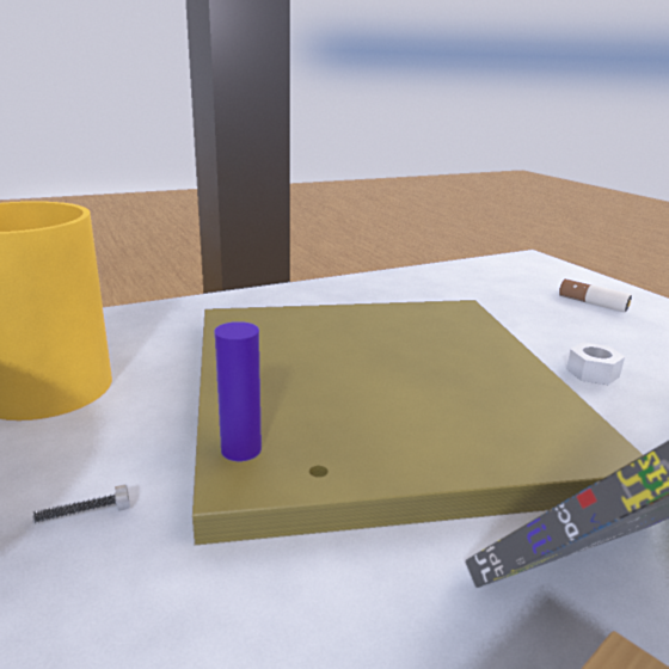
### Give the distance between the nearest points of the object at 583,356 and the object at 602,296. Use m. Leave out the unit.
0.10

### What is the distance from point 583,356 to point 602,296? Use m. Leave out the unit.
0.13

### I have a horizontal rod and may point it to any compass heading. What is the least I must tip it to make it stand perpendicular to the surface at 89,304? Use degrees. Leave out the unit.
0

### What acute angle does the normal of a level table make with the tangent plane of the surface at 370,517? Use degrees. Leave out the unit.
0

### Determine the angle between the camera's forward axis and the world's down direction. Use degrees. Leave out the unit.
66

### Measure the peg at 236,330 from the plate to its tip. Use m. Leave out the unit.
0.05

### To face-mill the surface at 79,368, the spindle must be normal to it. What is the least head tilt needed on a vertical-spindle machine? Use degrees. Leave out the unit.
90

